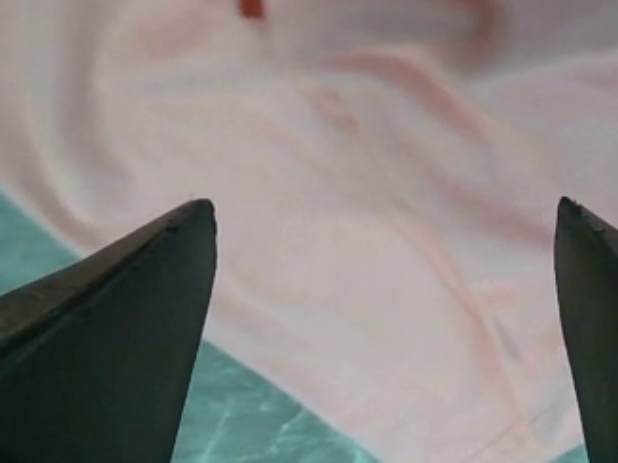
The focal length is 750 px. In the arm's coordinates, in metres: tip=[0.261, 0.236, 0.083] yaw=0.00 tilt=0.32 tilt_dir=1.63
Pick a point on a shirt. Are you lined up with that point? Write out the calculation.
Shirt: pixel (412, 59)
Going straight down, the gripper lands at: (396, 65)
Gap right in the image ≈ 0.005 m
Gap up in the image ≈ 0.002 m
Image right, in the arm's axes = (cos(yaw), sin(yaw)) = (cos(0.00), sin(0.00)) = (1.000, 0.000)
Image up, in the arm's axes = (-sin(yaw), cos(yaw)) = (0.000, 1.000)
Move = gap right × image right + gap up × image up = 0.005 × (1.000, 0.000) + 0.002 × (0.000, 1.000) = (0.005, 0.002) m
Goal = tip + move = (0.261, 0.236) + (0.005, 0.002) = (0.266, 0.238) m
Distance to move = √(0.005² + 0.002²) = 0.005 m
Lined up (within 0.02 m)? 0.005 < 0.02, so yes
